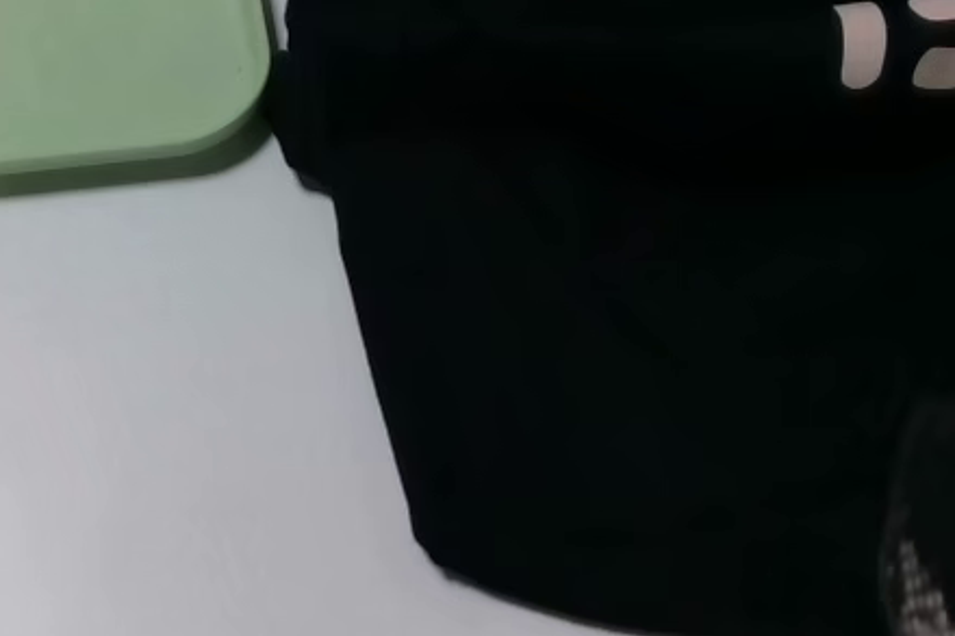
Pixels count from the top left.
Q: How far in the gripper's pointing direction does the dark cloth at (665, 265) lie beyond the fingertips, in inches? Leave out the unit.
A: 10.1
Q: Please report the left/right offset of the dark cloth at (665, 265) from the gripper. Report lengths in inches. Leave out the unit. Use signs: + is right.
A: 4.3
